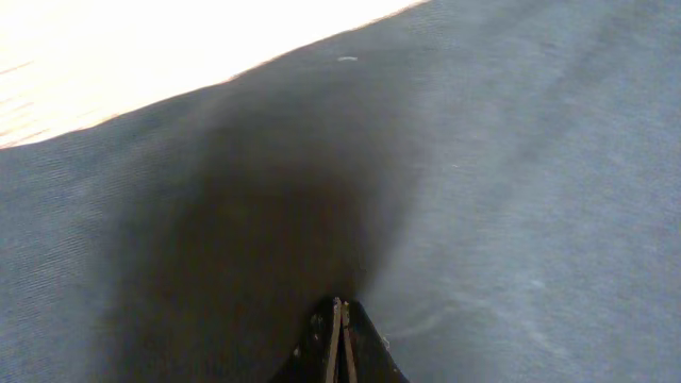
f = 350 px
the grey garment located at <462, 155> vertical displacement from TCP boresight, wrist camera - 0.038 m up
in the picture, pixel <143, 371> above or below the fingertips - below
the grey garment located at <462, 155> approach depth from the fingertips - 0.024 m
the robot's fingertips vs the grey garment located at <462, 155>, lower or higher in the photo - lower
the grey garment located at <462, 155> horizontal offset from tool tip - 0.036 m to the right
